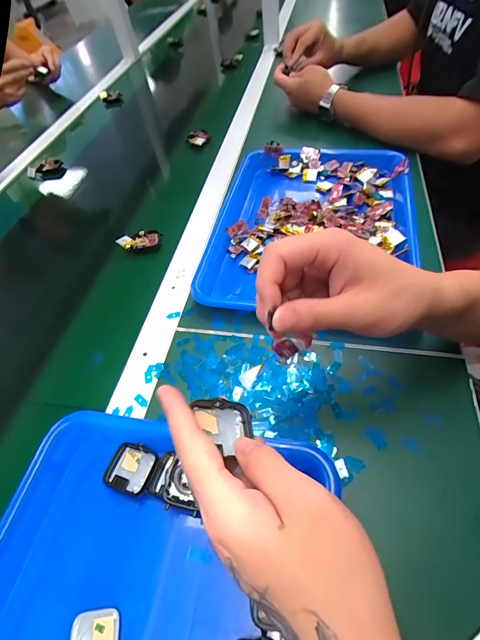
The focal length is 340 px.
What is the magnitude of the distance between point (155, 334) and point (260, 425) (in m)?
0.159

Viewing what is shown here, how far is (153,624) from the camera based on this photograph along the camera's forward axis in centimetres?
23.8

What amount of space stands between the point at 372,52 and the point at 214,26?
1350 mm

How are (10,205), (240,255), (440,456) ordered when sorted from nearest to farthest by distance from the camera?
(440,456) → (240,255) → (10,205)

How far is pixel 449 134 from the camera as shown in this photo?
496 mm

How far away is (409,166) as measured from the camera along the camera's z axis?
18.35 inches

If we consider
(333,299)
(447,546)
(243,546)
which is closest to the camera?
(243,546)

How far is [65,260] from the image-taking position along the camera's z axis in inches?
49.51

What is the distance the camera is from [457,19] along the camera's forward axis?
0.528 metres

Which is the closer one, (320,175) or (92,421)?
(92,421)

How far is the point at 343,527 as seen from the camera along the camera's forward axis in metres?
0.150

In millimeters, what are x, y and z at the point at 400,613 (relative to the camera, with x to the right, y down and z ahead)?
(108, 197, 232)

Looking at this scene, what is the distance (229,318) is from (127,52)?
41.91 inches

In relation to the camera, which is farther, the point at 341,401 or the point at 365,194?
the point at 365,194

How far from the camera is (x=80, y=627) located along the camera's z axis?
23.7 centimetres

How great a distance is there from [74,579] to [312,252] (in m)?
0.293

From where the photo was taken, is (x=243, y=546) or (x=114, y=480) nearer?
(x=243, y=546)

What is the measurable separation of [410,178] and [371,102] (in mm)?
188

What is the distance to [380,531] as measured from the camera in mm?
262

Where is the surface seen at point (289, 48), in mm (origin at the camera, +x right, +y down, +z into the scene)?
(98, -534, 666)

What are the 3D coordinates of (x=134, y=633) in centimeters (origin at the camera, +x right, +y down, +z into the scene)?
(-7.1, 21.2, 23.6)

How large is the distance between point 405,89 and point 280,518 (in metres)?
0.834

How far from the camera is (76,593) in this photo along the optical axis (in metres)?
0.253
